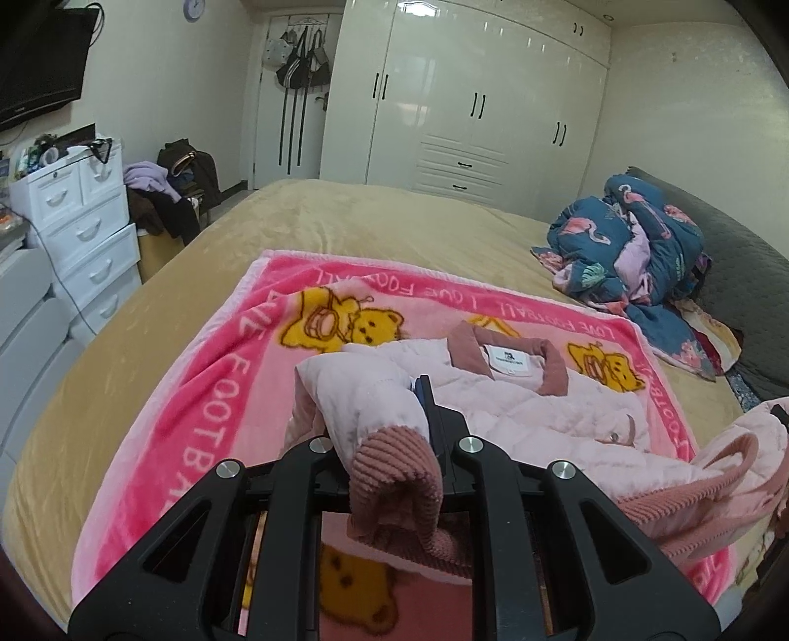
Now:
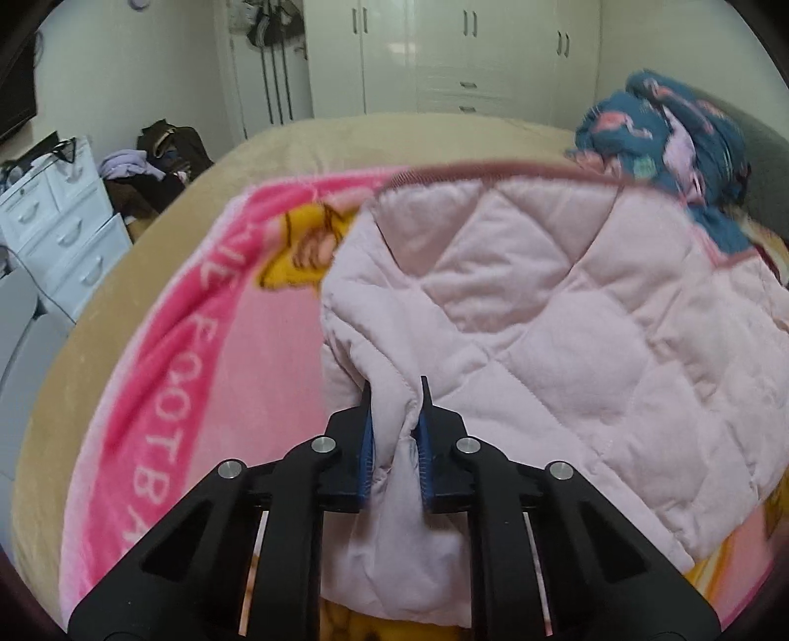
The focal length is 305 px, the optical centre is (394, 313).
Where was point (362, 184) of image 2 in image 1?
[356, 274]
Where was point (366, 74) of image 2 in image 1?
[374, 139]
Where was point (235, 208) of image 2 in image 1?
[256, 269]
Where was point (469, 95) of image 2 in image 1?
[464, 174]
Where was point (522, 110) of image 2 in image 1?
[510, 193]
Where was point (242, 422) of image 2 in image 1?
[269, 428]
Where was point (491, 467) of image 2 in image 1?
on the gripper
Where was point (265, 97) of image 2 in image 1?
[279, 137]
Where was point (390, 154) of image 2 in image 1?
[381, 240]
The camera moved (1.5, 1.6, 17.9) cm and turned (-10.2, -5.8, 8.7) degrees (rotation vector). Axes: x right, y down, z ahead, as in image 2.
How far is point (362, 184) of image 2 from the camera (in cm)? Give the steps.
Match in image 1: (356, 274)
Lens distortion: too large to triangulate
Estimated depth ≈ 46.3 cm
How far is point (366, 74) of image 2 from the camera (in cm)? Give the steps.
Match in image 1: (374, 139)
Lens distortion: too large to triangulate
Estimated depth ≈ 173.0 cm
